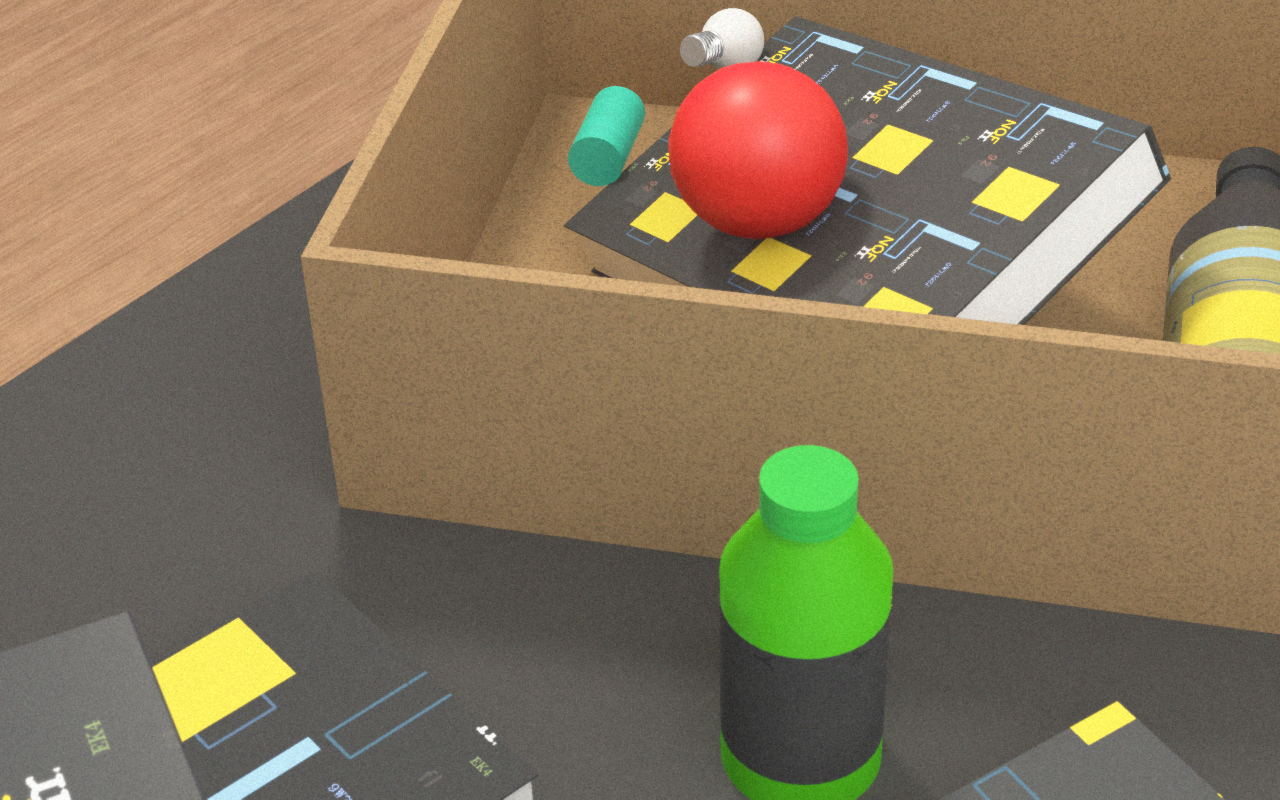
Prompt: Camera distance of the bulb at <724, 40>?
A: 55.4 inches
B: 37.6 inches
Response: B

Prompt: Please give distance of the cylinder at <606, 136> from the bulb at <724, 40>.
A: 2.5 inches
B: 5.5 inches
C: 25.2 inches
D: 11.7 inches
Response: A

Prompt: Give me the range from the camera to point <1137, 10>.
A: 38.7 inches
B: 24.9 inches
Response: A

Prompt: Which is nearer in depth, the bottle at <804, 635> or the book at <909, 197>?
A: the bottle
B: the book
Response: A

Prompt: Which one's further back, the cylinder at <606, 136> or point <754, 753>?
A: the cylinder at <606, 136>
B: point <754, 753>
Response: A

